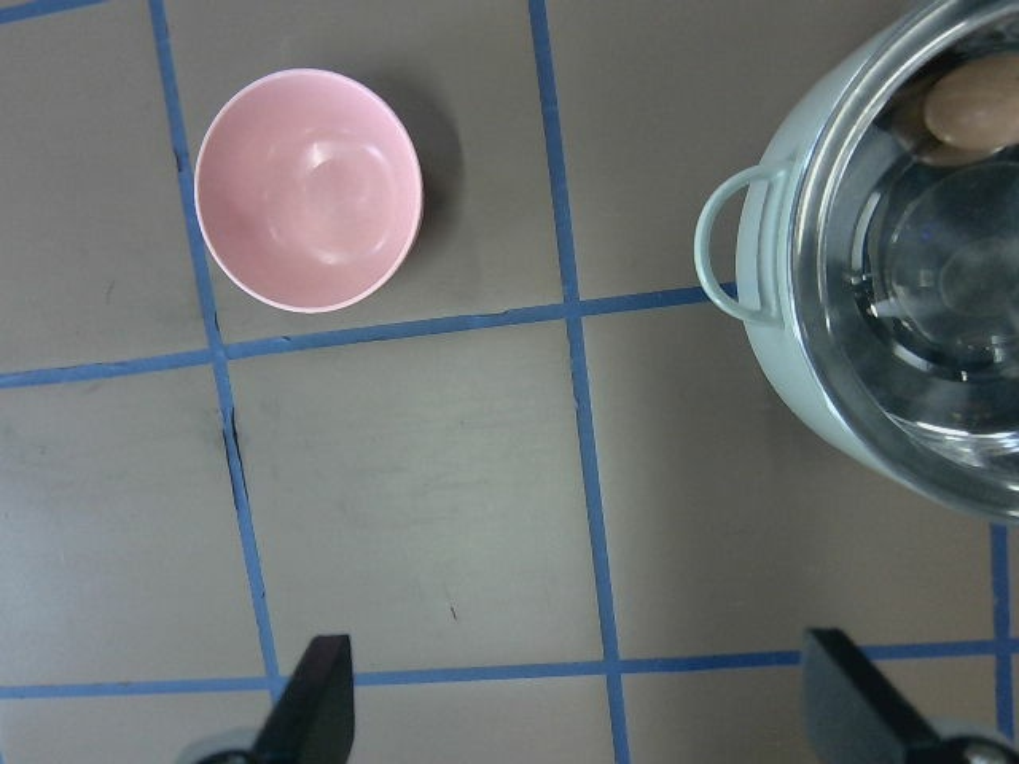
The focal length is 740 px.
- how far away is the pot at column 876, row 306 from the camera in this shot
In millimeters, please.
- about 396 mm
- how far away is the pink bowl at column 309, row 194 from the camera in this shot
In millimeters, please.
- about 457 mm
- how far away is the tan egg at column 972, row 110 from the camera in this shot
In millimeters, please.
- about 345 mm
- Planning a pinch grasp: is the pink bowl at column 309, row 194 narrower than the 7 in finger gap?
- yes
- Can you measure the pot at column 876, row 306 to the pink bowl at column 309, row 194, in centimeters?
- about 33.6 cm
